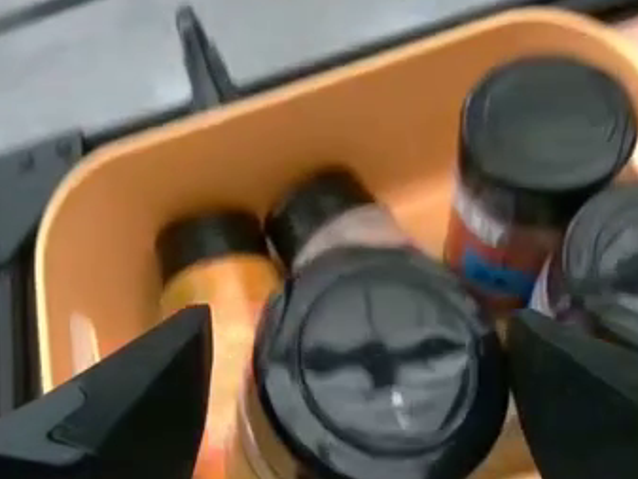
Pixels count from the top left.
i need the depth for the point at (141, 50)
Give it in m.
1.516 m.
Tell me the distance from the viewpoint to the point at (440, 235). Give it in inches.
10.4 in.
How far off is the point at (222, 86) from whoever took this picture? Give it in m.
0.288 m.
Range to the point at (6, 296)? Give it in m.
0.267 m.
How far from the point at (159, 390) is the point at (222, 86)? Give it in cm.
23.3 cm.
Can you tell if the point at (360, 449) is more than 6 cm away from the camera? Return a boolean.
True
